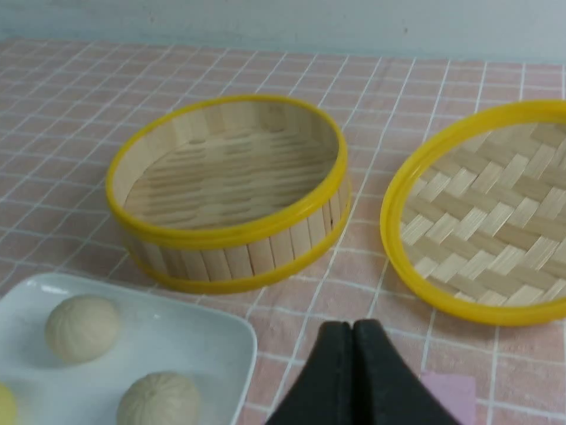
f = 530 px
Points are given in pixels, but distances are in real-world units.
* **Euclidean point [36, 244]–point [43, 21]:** 54.0 cm
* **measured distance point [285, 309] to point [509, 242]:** 19.6 cm
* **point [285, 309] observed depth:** 44.2 cm
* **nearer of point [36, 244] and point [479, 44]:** point [36, 244]
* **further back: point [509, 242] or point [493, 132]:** point [493, 132]
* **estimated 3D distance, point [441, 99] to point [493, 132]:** 16.5 cm
